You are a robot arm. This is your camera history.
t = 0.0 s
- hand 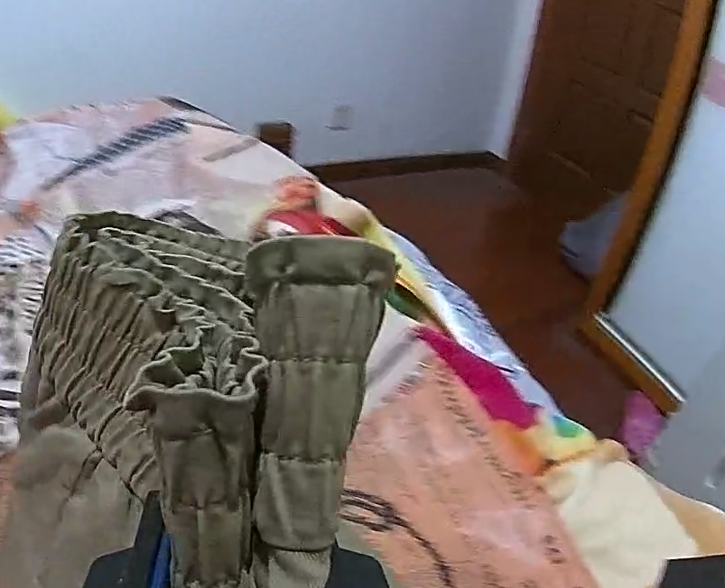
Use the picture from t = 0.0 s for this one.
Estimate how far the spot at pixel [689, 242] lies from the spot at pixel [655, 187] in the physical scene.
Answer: 0.5 feet
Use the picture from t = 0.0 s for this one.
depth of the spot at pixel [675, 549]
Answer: 1.1 feet
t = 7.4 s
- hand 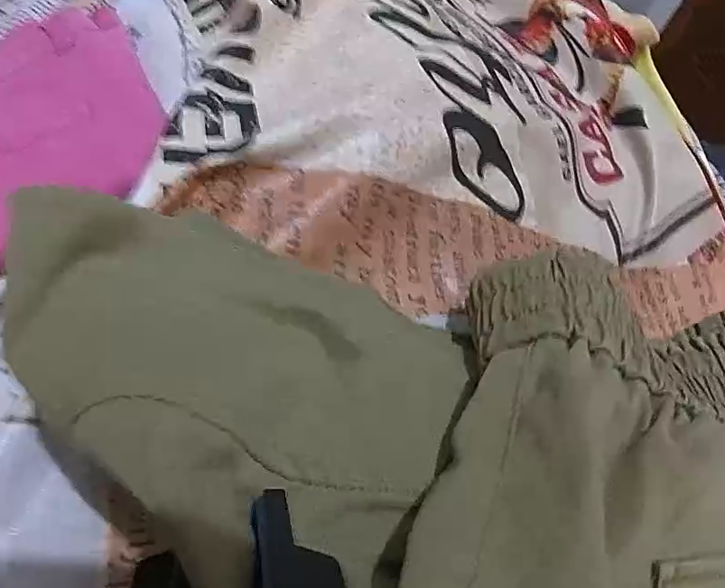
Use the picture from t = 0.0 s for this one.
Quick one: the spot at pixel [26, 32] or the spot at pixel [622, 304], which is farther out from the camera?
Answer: the spot at pixel [622, 304]
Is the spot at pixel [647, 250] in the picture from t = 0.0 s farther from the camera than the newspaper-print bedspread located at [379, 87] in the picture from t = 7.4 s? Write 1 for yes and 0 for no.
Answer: 1
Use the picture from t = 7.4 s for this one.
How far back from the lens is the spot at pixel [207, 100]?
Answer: 0.7 feet
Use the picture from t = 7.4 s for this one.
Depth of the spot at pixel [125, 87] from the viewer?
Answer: 0.8 feet
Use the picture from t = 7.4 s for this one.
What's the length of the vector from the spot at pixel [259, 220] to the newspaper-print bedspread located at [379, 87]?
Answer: 0.3 feet
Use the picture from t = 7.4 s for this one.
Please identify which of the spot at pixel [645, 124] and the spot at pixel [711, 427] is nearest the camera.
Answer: the spot at pixel [711, 427]
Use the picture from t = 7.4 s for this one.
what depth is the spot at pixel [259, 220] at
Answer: 0.7 feet
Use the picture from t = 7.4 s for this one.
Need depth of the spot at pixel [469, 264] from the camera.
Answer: 0.8 feet
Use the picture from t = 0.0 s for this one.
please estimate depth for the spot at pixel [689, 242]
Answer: 4.0 feet
